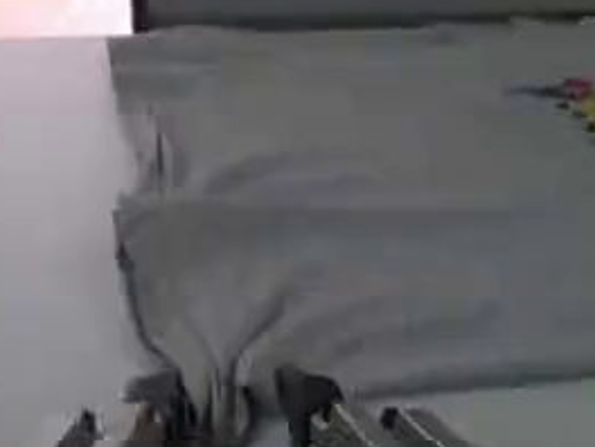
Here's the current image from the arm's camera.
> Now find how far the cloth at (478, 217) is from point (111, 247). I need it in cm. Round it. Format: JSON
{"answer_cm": 16}
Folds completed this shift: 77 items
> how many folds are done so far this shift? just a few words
77 items
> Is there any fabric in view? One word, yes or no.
Yes
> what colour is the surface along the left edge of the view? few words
Pale grey or off-white
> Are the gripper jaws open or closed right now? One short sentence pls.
The gripper jaws look open, with a gap between them.
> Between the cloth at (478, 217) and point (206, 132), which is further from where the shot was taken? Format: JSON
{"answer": "point (206, 132)"}
